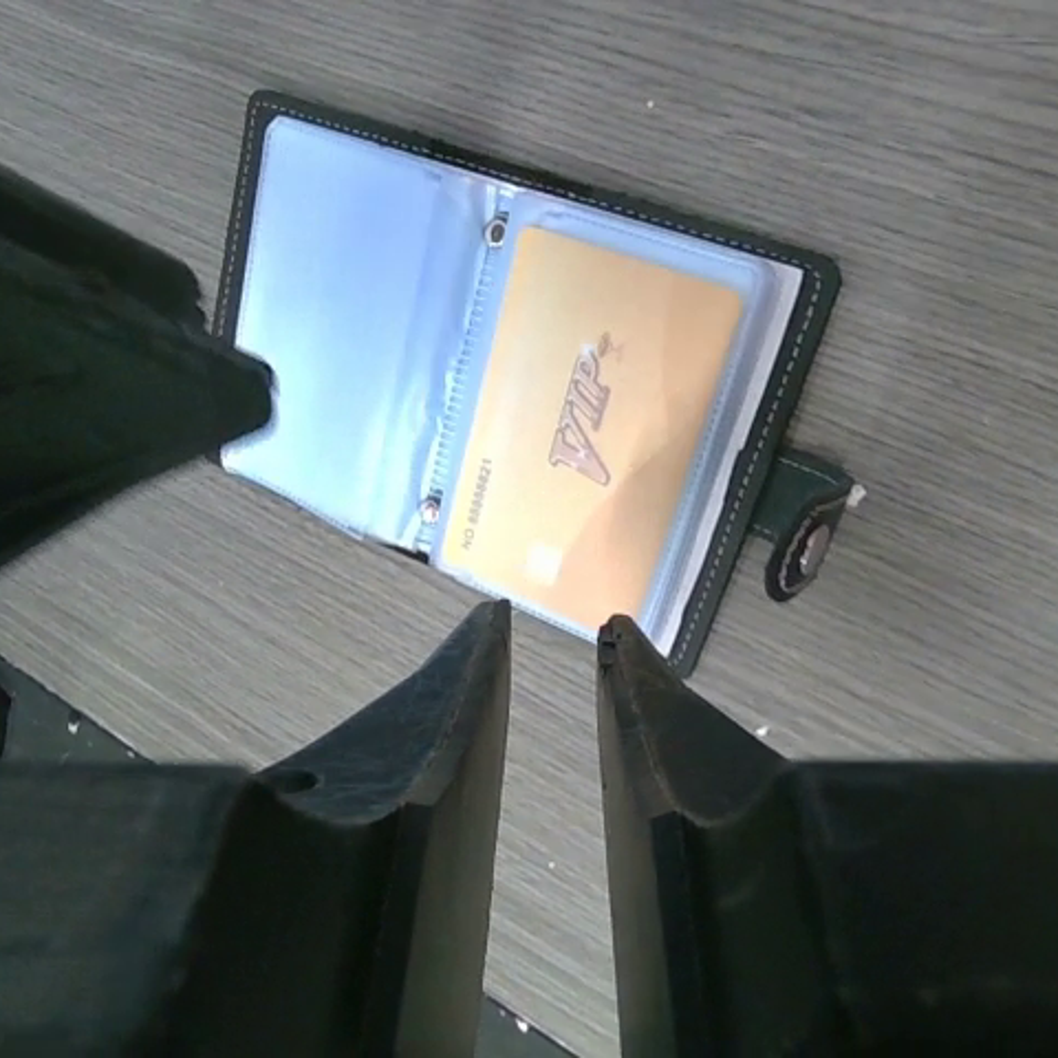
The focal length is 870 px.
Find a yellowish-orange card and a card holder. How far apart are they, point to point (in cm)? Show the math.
Yellowish-orange card: at (609, 353), depth ≈ 19.3 cm
Card holder: at (541, 373), depth ≈ 20.0 cm
Offset across the image ≈ 1.6 cm
Depth offset = 20.0 - 19.3 = 0.7 cm
Distance = sqrt(offset across the image^2 + depth offset^2) = sqrt(1.6^2 + 0.7^2) = 1.7 cm
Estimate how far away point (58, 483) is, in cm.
13.5
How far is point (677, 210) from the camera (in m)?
0.189
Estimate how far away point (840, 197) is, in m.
0.175
